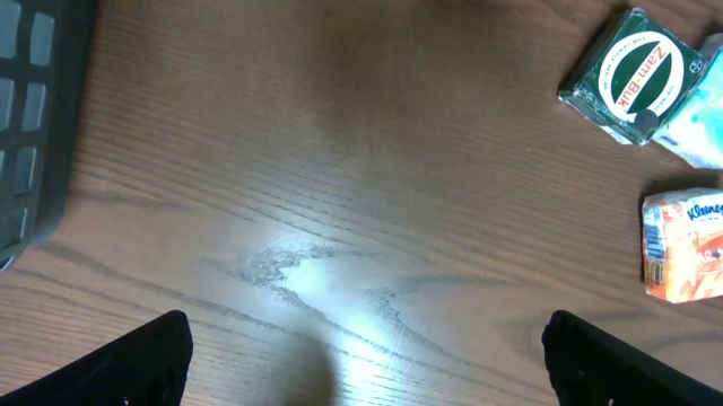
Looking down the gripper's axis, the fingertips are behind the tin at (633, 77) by 17.3 centimeters.
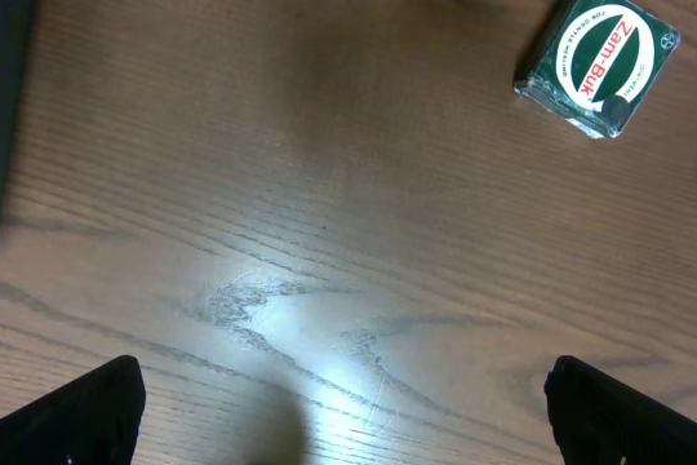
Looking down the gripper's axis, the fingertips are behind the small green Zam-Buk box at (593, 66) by 17.1 centimeters.
